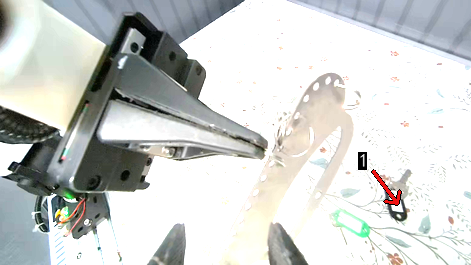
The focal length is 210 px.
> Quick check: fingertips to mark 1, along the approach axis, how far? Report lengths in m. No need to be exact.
0.16 m
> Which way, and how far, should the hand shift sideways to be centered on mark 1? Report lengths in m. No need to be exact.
right: 0.26 m
